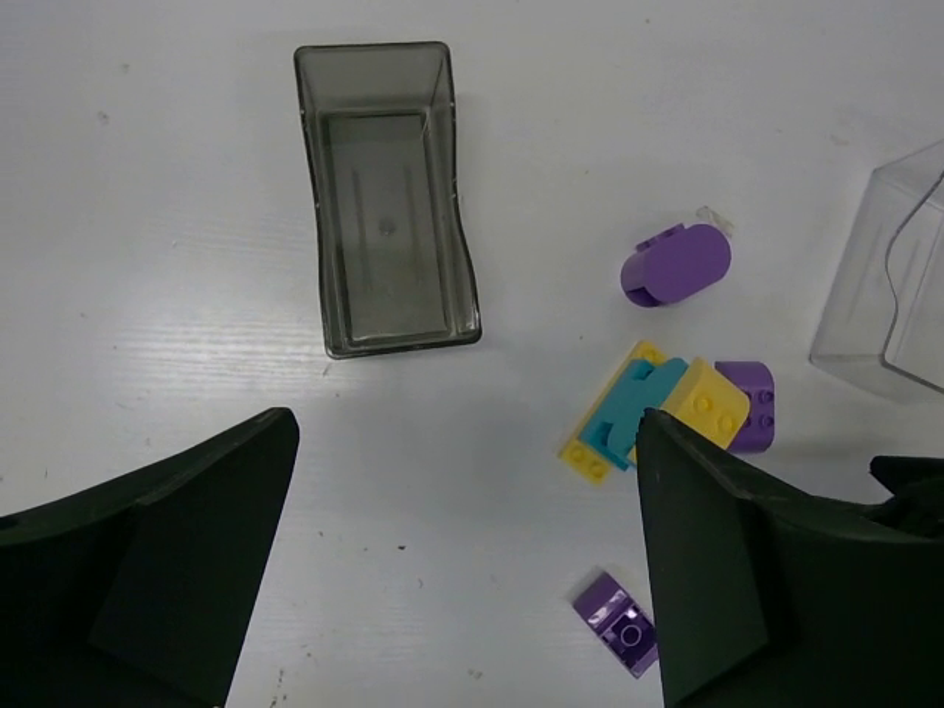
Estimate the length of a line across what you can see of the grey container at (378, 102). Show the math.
True span ≈ 16.7 cm
Opposite edges: (370, 44), (404, 348)
Span in the image = √((404 - 370)² + (348 - 44)²) = 306 px
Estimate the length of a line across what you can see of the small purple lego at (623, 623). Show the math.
True span ≈ 3.0 cm
Opposite edges: (603, 641), (639, 609)
Span in the image = √((639 - 603)² + (641 - 609)²) = 48 px
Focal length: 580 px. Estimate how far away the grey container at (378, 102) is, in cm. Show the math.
Depth = focal length · true span / span in the image = 580 · 16.7 / 306 = 31.7 cm
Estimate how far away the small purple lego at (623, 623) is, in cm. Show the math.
Depth = focal length · true span / span in the image = 580 · 3.0 / 48 = 36.2 cm
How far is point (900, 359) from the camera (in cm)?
41.6
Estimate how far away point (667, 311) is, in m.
0.387
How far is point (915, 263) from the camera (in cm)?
41.9
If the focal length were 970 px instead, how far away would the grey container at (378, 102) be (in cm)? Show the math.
Depth = focal length · true span / span in the image = 970 · 16.7 / 306 = 52.9 cm
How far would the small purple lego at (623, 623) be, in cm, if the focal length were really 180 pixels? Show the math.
Depth = focal length · true span / span in the image = 180 · 3.0 / 48 = 11.2 cm
